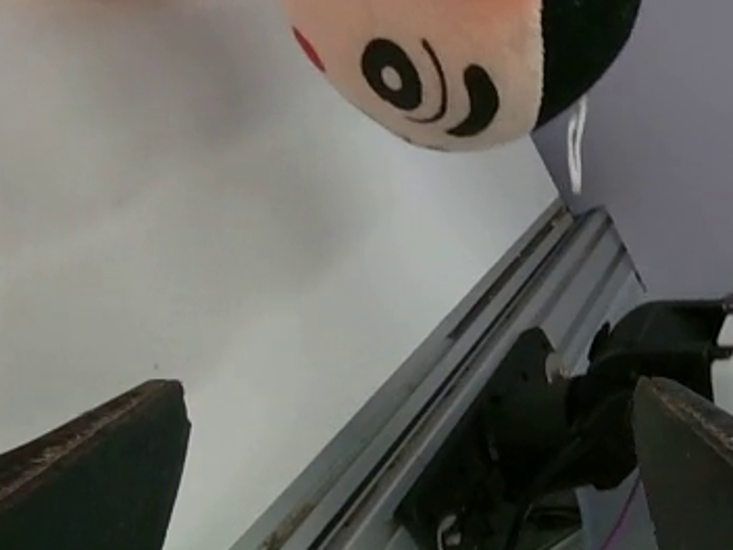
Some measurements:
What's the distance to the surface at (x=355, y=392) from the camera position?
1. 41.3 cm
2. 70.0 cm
1

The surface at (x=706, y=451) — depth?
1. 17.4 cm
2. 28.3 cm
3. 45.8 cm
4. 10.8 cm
4

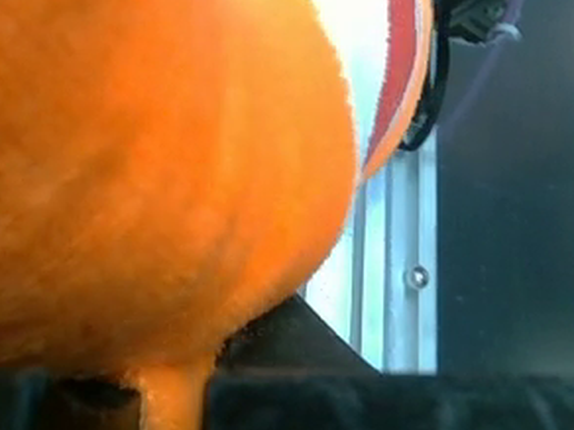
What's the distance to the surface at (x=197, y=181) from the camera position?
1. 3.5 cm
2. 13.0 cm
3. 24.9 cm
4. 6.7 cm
4

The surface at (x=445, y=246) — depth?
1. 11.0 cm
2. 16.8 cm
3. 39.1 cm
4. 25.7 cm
3

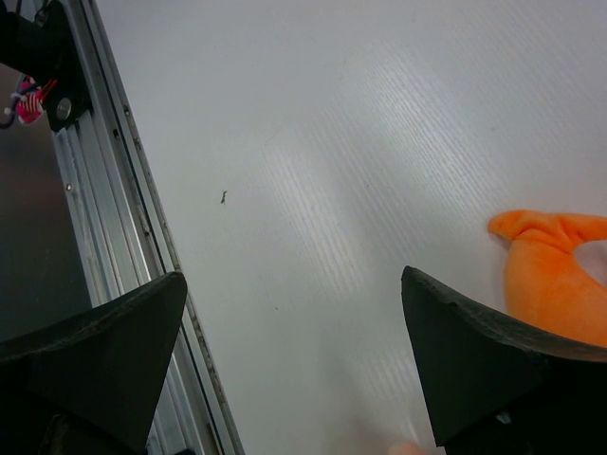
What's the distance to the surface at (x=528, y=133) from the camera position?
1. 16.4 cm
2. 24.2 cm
2

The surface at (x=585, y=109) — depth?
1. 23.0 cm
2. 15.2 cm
1

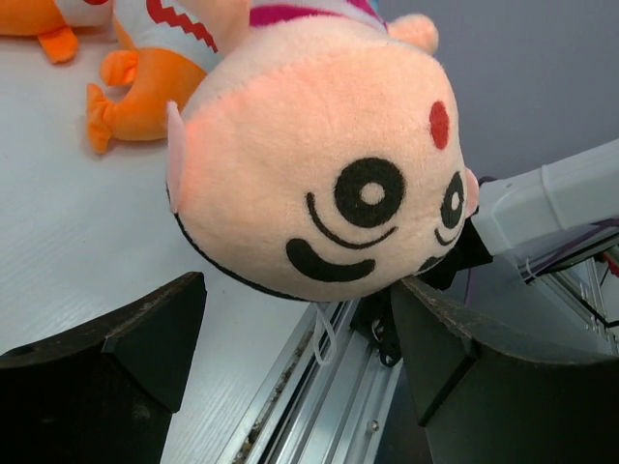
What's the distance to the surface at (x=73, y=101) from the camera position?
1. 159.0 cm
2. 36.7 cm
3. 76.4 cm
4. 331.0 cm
2

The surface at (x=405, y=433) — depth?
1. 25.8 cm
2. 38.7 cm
2

